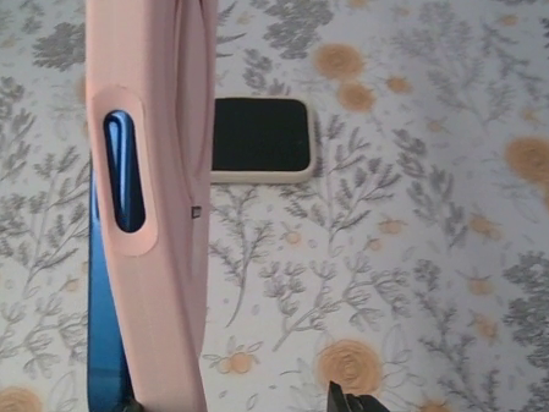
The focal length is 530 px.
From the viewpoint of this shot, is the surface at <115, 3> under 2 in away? no
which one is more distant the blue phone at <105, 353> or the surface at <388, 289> The surface at <388, 289>.
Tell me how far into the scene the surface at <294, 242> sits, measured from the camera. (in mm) About 359 mm from the camera.
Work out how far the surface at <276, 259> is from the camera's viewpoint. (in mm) The depth is 351 mm.
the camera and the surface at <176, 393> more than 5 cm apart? yes
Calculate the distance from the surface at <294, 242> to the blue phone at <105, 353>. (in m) 0.273 m
